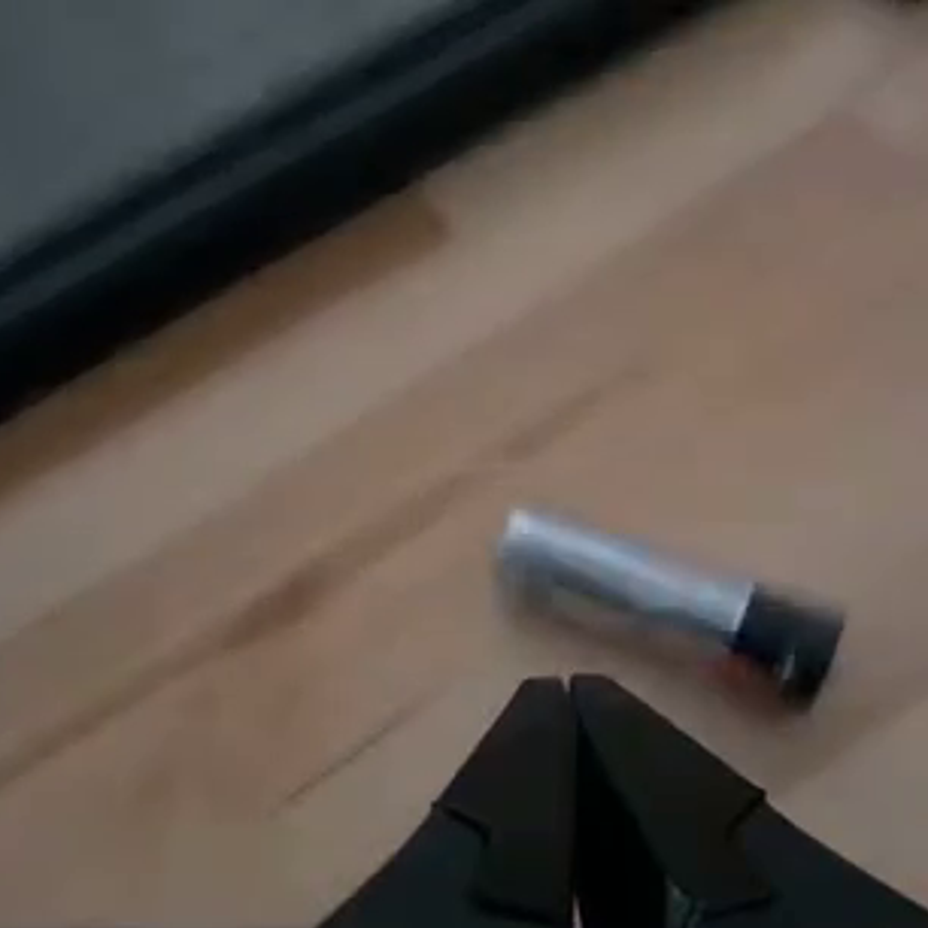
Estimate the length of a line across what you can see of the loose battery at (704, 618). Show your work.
Real size ~ 4.9 cm
Edges: (498, 548), (831, 661)
Size in pixels = sqrt((831 - 498)**2 + (661 - 548)**2) = 352 px
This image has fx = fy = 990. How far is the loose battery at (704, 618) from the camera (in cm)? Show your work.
Distance from the camera = focal length * real size / size in pixels = 990 * 4.9 / 352 = 13.8 cm
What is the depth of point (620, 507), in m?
0.157
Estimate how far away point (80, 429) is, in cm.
18.0
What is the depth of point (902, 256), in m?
0.170
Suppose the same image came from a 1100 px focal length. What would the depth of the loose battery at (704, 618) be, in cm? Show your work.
Distance from the camera = focal length * real size / size in pixels = 1100 * 4.9 / 352 = 15.3 cm
